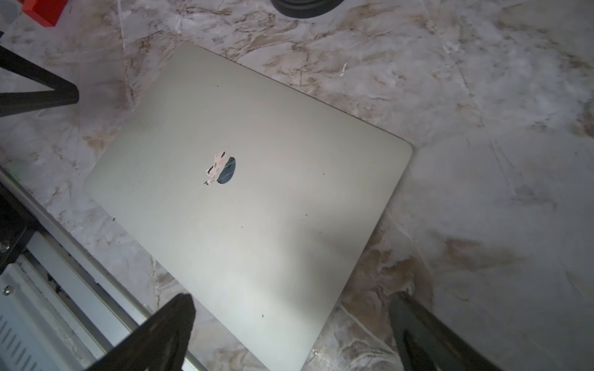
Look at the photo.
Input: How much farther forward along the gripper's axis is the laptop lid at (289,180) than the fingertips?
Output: 12.4 cm
